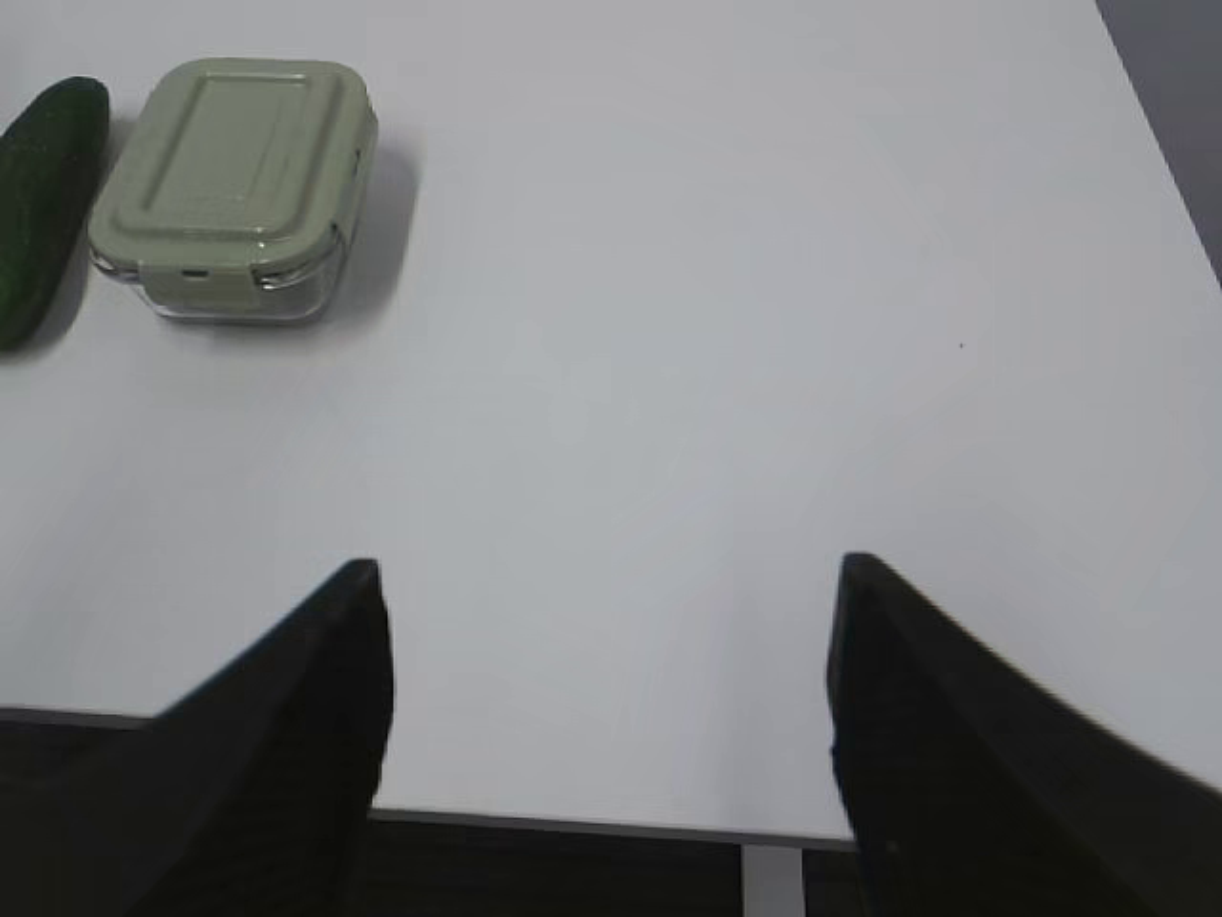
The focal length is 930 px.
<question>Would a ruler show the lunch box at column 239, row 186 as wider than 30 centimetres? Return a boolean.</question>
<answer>false</answer>
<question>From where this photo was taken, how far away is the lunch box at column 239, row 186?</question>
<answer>41.3 centimetres from the camera.</answer>
